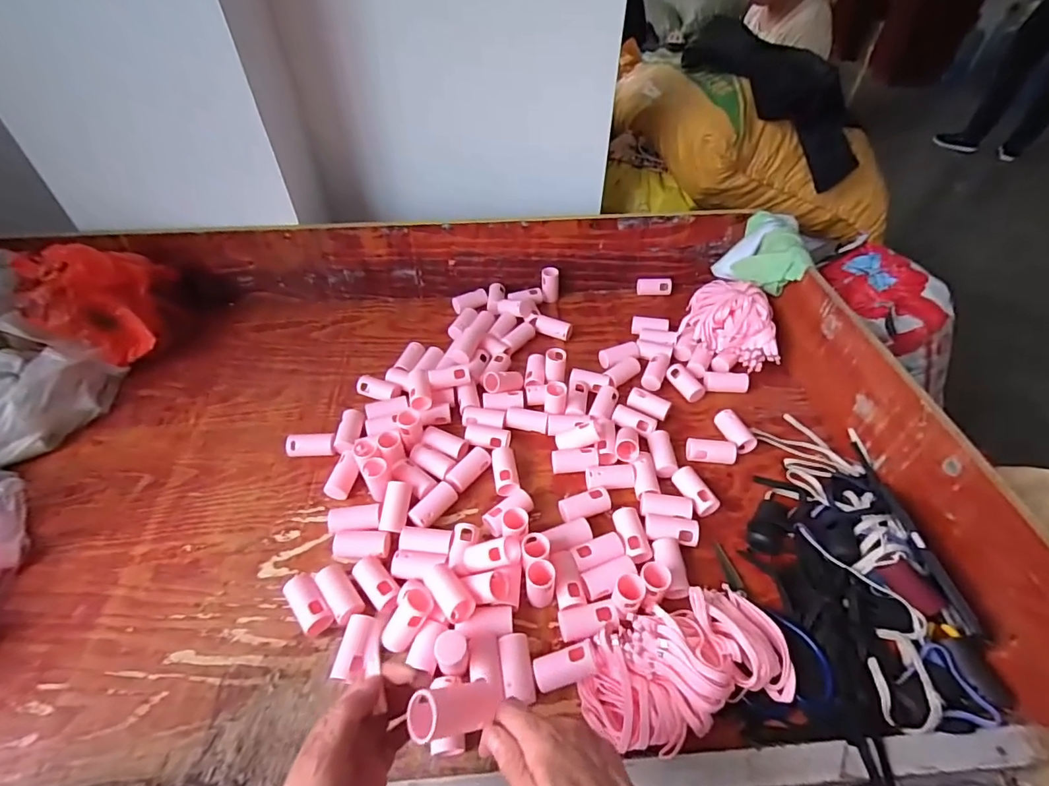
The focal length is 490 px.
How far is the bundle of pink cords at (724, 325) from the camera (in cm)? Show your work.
Edge pixels: (680, 329), (776, 329)
Physical size ≈ 16.1 cm
Apparent size = 776 − 680 = 96 px
Depth = focal length × physical size ÷ apparent size = 490 × 16.1 ÷ 96 = 82.2 cm
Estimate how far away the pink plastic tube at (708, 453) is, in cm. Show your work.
Edge pixels: (685, 449), (737, 453)
Physical size ≈ 7.3 cm
Apparent size = √((737 − 685)² + (453 − 449)²) = 52 px
Depth = focal length × physical size ÷ apparent size = 490 × 7.3 ÷ 52 = 68.8 cm
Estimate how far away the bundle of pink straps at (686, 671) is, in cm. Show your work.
Edge pixels: (583, 716), (779, 627)
Physical size ≈ 21.4 cm
Apparent size = √((779 − 583)² + (716 − 627)²) = 215 px
Depth = focal length × physical size ÷ apparent size = 490 × 21.4 ÷ 215 = 48.8 cm
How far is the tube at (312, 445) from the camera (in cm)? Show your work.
Edge pixels: (284, 446), (333, 444)
Physical size ≈ 6.9 cm
Apparent size = √((333 − 284)² + (446 − 444)²) = 49 px
Depth = focal length × physical size ÷ apparent size = 490 × 6.9 ÷ 49 = 69.0 cm
